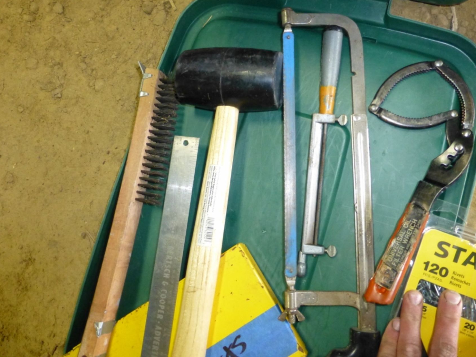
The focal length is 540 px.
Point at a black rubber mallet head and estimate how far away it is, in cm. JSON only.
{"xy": [230, 79], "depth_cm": 61.9}
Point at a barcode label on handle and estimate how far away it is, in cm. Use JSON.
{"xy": [208, 207], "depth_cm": 60.6}
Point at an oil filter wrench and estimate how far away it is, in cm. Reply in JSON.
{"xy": [433, 177], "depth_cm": 62.5}
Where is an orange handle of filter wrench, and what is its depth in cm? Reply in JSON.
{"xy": [393, 289], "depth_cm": 60.4}
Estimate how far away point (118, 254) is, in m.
0.637
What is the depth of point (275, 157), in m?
0.673
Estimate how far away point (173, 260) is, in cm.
64.0
